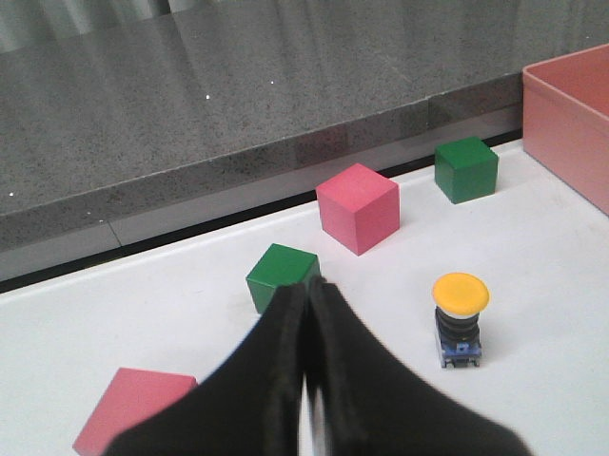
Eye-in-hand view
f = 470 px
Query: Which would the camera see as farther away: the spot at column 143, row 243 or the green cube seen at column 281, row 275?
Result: spot at column 143, row 243
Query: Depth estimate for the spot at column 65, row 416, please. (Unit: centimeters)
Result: 38.5
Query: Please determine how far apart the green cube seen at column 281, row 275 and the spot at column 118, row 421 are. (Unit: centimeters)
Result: 16.2
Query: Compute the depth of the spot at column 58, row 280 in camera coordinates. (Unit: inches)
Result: 20.1
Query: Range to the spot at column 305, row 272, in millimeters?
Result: 407
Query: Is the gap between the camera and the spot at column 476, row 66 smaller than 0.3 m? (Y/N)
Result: N
